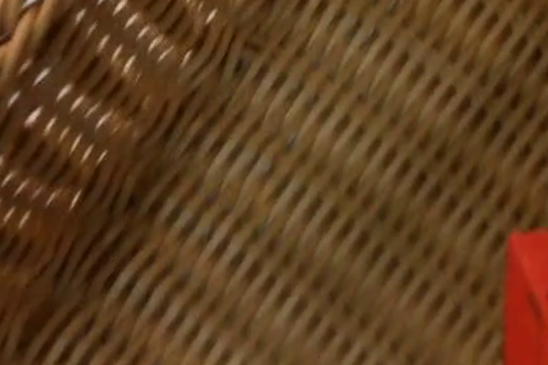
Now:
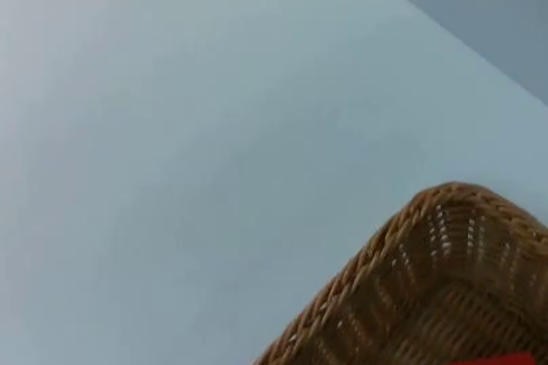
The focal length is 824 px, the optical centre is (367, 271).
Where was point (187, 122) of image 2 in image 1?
out of view
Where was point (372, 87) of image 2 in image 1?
out of view
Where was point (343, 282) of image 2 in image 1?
out of view
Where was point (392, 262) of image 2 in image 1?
out of view
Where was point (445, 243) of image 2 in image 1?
out of view
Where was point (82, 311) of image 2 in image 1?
out of view
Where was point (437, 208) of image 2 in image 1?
out of view
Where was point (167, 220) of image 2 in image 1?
out of view
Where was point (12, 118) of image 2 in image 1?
out of view
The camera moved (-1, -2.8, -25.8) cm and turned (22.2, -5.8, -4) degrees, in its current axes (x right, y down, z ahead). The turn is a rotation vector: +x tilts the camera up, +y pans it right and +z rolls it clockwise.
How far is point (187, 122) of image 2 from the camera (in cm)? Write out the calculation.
Match in image 1: out of view, so can't triangulate
Depth by eye ≈ 59.7 cm
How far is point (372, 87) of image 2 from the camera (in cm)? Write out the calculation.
Match in image 1: out of view, so can't triangulate
Depth by eye ≈ 60.0 cm
